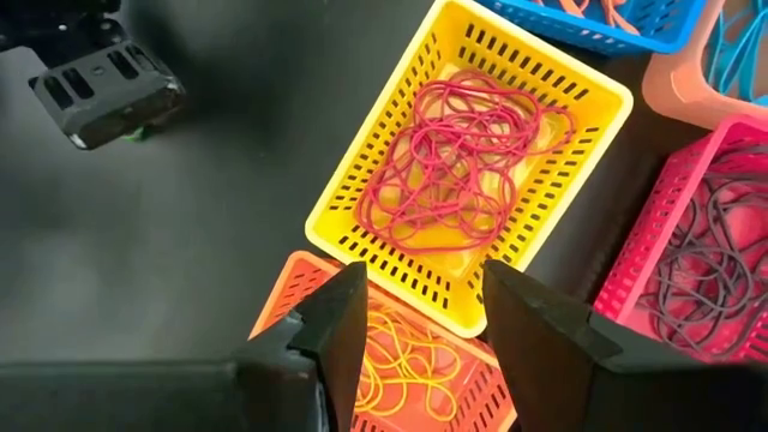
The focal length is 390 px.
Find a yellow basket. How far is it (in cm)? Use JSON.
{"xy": [465, 37], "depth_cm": 22.6}
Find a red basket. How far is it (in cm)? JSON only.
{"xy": [486, 413], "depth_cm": 23.1}
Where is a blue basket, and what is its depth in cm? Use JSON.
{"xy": [665, 23], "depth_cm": 20.6}
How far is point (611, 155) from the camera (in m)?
0.250
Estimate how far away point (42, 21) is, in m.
0.192
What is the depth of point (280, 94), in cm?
27.5
